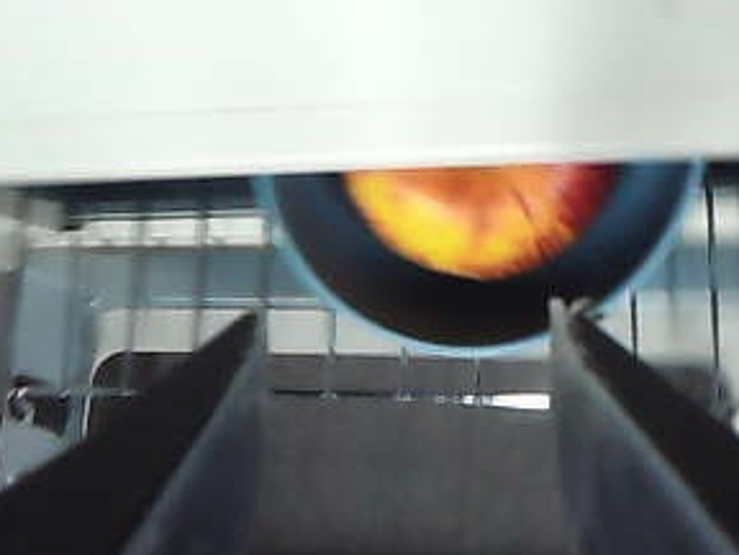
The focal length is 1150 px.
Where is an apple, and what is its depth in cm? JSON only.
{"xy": [475, 214], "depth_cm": 28.7}
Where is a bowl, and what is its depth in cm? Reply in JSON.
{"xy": [465, 312], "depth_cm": 30.1}
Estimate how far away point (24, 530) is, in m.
0.082
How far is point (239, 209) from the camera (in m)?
0.402
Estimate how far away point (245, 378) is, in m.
0.111
